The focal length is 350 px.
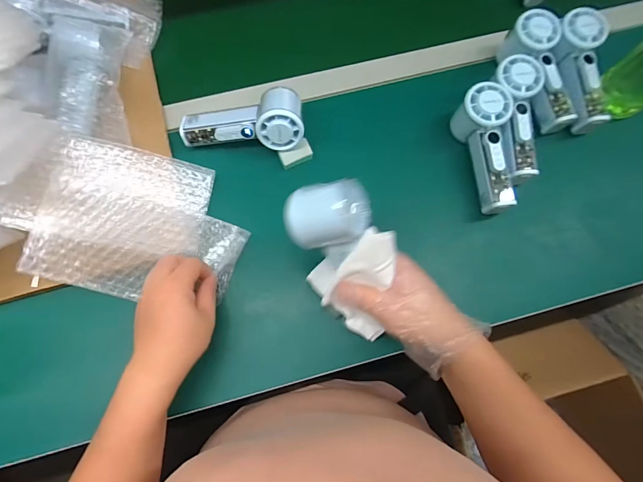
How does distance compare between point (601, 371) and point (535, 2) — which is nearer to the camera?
point (535, 2)

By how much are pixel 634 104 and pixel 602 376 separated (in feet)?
2.18

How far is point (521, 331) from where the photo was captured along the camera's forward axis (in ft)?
3.57

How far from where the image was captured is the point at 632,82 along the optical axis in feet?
1.50

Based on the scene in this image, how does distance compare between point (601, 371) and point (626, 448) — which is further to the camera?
point (601, 371)

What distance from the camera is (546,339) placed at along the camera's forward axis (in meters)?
1.01

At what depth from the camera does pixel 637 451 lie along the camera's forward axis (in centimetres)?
74.4

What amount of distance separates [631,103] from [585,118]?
0.08 meters

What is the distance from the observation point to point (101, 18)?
496mm

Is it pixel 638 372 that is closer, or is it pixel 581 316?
pixel 638 372

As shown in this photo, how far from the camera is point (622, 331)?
0.79 m

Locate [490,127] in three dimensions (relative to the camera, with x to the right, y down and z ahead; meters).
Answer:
(0.204, -0.138, 0.439)

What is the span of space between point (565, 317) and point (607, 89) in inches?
24.88

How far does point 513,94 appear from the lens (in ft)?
1.45

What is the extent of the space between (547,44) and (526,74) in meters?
0.06

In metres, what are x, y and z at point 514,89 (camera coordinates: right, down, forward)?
(0.236, -0.186, 0.444)

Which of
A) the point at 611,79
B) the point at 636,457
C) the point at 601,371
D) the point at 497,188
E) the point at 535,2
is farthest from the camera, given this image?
the point at 601,371

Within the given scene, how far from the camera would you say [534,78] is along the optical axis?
1.461 feet

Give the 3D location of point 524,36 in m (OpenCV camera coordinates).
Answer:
(0.259, -0.262, 0.464)

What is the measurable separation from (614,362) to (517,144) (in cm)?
65.2

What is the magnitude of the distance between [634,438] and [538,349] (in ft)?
1.03

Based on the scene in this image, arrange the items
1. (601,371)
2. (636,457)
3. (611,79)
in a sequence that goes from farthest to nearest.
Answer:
(601,371), (636,457), (611,79)

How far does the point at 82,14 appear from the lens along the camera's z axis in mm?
478
